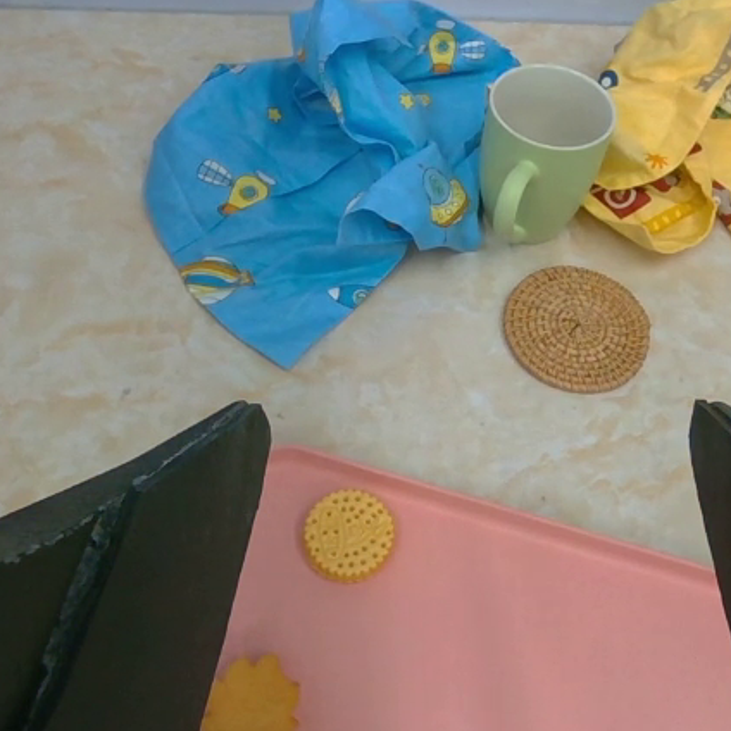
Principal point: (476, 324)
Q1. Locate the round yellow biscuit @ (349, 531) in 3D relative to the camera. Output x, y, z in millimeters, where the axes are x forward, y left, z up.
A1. 388, 66, -108

